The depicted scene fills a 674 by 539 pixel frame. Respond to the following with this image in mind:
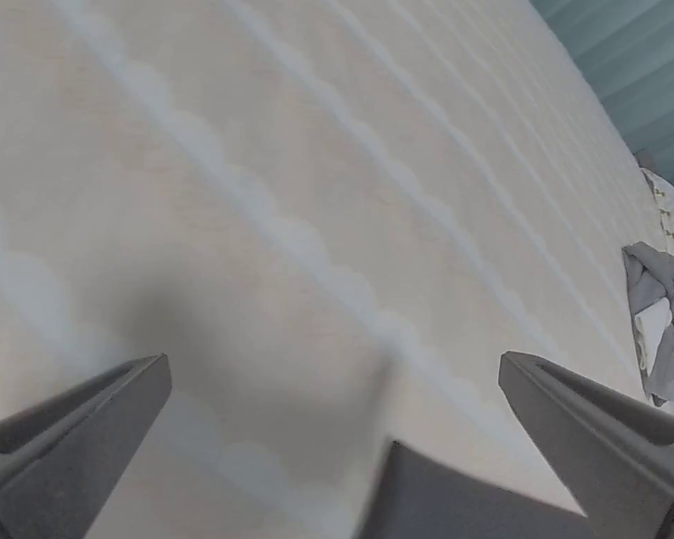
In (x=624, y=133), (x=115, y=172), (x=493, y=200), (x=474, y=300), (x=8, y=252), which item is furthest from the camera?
(x=624, y=133)

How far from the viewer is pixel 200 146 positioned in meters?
0.124

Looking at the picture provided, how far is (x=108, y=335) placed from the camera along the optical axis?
0.096m

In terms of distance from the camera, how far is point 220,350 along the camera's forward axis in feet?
0.379

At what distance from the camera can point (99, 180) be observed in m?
0.101

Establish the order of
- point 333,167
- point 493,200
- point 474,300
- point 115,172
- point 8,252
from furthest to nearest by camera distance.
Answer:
point 493,200
point 474,300
point 333,167
point 115,172
point 8,252

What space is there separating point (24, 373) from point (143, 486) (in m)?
0.045

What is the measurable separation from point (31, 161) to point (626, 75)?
5.417 feet

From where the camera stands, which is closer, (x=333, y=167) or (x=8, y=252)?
(x=8, y=252)

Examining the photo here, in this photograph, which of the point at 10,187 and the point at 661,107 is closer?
the point at 10,187

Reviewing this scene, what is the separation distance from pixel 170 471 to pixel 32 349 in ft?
0.171

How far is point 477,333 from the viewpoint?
7.72 inches

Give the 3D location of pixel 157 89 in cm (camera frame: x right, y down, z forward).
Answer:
(-6.9, -6.5, 11.7)

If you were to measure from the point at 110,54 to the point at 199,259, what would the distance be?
0.284 ft

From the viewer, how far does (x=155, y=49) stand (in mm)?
118

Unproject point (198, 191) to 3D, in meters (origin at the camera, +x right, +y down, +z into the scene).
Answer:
(-0.049, -0.026, 0.121)

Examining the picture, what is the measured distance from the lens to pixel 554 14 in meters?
0.972

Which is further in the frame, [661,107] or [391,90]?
[661,107]

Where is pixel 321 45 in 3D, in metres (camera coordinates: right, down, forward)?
(-0.009, -0.124, 0.176)

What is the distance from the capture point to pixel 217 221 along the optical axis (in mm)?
123

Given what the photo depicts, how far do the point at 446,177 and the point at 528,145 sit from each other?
0.177m

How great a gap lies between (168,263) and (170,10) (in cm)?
11.4

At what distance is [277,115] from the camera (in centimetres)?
14.8
